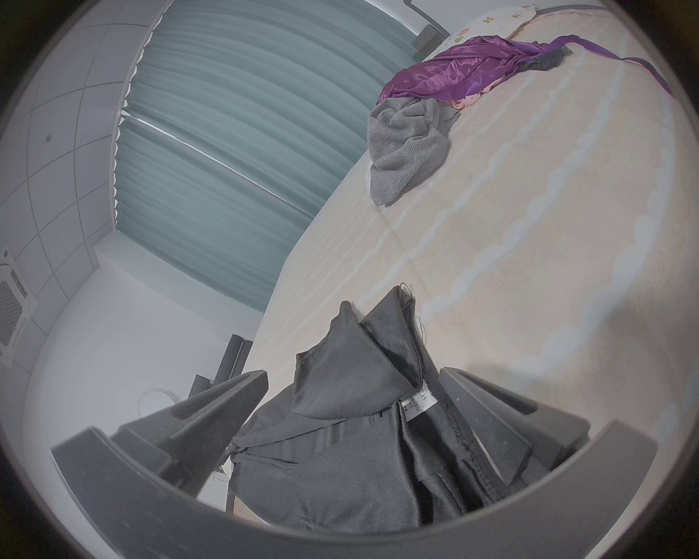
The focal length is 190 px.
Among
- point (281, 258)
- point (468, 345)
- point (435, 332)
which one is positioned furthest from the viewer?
point (281, 258)

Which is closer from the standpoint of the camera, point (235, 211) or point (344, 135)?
point (344, 135)

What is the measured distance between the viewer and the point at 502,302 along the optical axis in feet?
0.328

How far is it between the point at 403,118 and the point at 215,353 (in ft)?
8.747

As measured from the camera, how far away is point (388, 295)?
7.34 inches

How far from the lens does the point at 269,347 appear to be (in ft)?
1.764

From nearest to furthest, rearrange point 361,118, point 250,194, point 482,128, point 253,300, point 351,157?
point 482,128 < point 361,118 < point 351,157 < point 250,194 < point 253,300

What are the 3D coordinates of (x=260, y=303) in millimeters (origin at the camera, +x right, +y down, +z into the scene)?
(-1225, 337, 2460)

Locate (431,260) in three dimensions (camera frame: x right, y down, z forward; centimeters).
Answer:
(8.0, -1.9, 17.4)

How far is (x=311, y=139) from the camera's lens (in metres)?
1.239

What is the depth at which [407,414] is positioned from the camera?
11.4 centimetres

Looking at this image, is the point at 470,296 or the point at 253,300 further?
the point at 253,300

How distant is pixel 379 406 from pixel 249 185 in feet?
6.021

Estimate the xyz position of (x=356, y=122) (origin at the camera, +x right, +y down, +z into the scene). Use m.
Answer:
(0.060, -1.165, 1.160)

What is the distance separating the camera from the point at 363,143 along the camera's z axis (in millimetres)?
1268

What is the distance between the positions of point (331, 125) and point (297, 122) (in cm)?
26.4

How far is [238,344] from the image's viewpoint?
2.084 metres

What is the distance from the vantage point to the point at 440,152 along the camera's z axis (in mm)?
224

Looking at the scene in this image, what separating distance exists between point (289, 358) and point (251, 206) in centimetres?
166.7

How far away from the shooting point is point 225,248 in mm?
1857

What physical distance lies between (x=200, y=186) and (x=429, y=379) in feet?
7.051

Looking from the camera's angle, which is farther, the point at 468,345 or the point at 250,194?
the point at 250,194

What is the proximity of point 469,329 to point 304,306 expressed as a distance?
1.223ft
